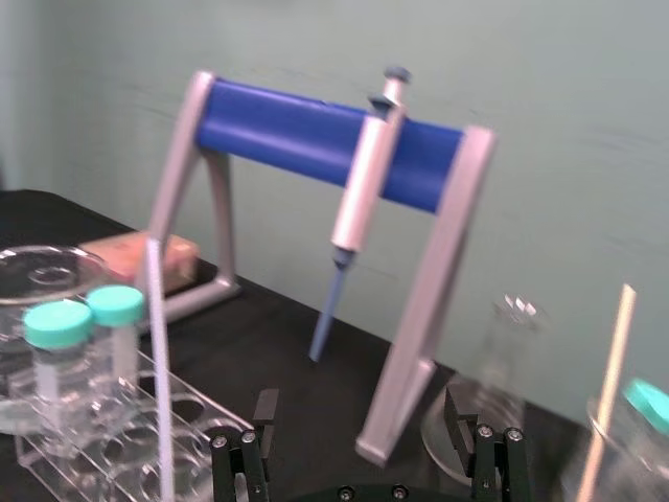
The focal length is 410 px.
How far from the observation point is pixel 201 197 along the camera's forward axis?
994 millimetres

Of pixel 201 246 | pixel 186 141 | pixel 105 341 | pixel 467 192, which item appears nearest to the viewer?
pixel 105 341

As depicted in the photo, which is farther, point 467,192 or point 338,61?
point 338,61

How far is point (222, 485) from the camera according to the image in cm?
13.8

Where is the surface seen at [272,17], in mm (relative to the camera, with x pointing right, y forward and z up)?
(-126, 779, 459)

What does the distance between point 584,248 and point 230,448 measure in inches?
24.54

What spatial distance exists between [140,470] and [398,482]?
19.5 centimetres

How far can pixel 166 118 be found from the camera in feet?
3.228

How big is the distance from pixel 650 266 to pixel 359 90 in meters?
0.533

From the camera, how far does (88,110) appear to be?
112.9 centimetres

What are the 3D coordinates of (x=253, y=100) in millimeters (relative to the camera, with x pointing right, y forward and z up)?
(-80, 388, 148)

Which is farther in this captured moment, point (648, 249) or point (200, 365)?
point (648, 249)

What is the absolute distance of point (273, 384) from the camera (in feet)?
1.342

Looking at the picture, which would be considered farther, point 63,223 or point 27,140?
point 27,140

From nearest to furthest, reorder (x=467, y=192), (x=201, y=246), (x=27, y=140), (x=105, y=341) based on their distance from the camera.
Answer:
(x=105, y=341) → (x=467, y=192) → (x=201, y=246) → (x=27, y=140)

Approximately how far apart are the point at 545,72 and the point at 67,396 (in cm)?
67.0

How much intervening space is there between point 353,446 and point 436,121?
525mm

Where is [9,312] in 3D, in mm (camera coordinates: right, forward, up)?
(-209, 259, -35)

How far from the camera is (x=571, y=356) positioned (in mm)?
658

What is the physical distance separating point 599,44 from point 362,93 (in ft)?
1.175

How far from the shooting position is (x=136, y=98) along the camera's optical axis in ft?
3.348

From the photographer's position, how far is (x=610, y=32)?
1.768ft

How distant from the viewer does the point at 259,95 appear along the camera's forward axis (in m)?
0.385
